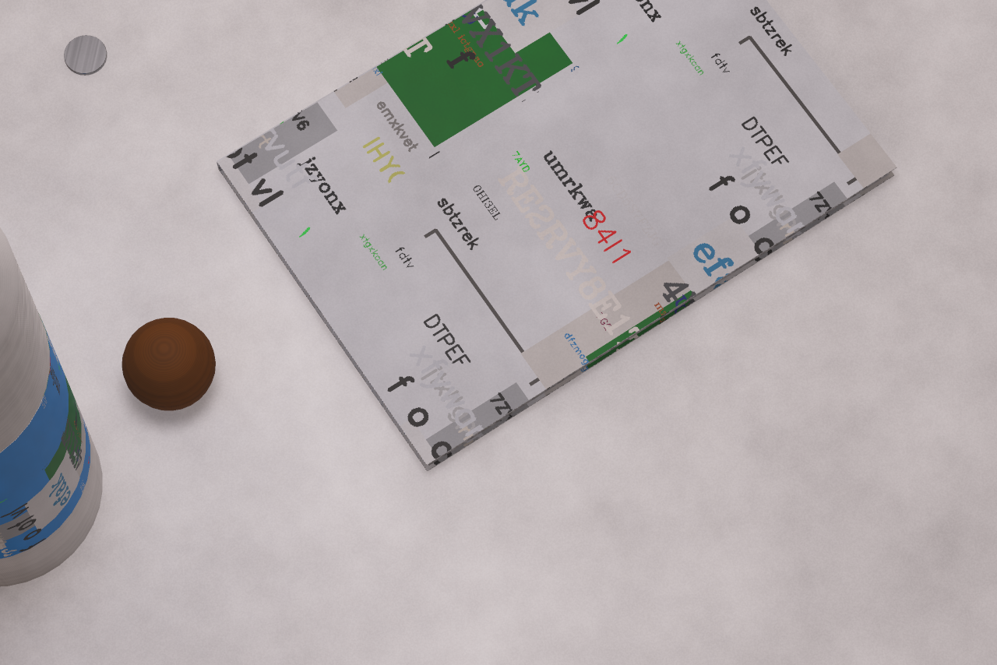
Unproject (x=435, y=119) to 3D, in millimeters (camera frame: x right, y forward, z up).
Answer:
(-28, 1290, 95)

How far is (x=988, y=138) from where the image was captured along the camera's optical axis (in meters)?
1.297

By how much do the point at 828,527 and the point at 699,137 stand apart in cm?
18.5

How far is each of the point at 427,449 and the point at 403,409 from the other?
21 millimetres

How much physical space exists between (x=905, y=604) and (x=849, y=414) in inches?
3.42

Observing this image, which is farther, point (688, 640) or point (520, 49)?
point (520, 49)

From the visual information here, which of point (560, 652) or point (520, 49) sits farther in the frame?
point (520, 49)

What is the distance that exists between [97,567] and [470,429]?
6.64 inches

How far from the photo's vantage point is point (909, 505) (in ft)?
4.059

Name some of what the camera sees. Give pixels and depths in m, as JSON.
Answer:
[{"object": "coin", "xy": [85, 54], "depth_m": 1.309}]

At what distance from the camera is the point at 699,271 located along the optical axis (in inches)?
49.78

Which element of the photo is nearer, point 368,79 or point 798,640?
point 798,640

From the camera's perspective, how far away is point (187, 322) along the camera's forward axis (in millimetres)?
1235

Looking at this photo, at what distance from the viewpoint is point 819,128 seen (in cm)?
128.8

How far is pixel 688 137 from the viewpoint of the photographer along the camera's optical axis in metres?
1.287

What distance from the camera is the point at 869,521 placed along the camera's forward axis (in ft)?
4.051

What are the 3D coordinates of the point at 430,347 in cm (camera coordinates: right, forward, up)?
(-2.9, 125.2, -0.7)

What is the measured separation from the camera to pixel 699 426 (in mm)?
1250
